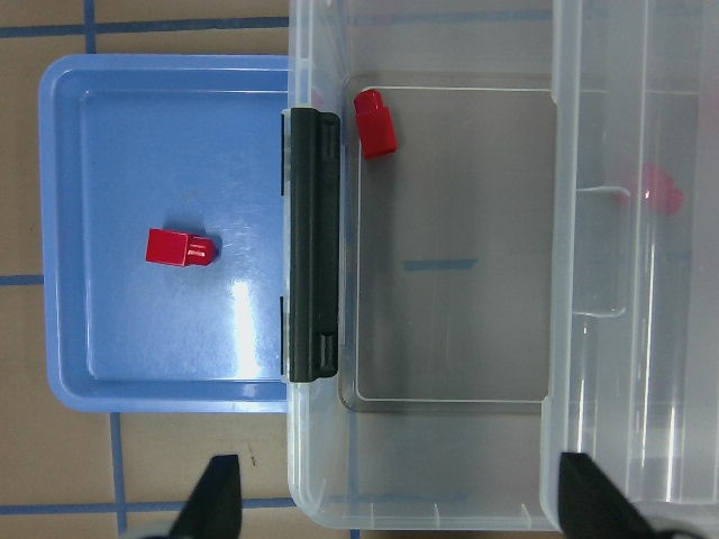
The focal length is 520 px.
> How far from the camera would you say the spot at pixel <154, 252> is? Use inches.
18.9
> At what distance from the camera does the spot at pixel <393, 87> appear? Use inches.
19.7
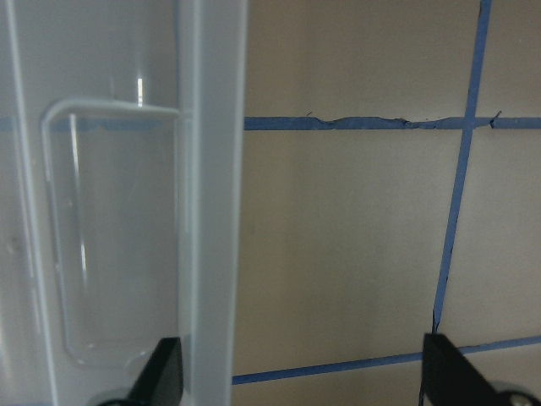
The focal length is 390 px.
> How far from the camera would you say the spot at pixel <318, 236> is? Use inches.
13.6
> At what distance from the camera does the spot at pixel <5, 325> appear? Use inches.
12.3
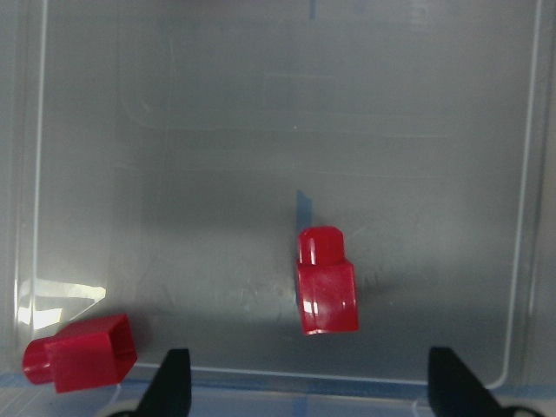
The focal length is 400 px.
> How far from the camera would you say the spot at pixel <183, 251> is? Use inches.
9.9
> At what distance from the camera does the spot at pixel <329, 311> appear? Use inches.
8.7
